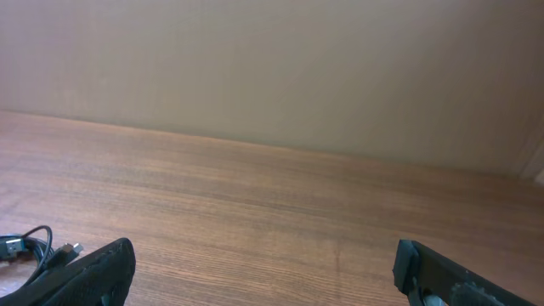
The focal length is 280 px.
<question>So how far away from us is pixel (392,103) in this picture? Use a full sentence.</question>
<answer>The distance from the camera to pixel (392,103) is 58.7cm.</answer>
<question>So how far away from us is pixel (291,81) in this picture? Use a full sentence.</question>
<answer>The distance from the camera to pixel (291,81) is 59.1cm.</answer>
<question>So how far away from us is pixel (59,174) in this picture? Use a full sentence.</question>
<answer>The distance from the camera to pixel (59,174) is 45.5cm.</answer>
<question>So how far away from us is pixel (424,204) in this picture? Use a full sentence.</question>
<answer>The distance from the camera to pixel (424,204) is 47.6cm.</answer>
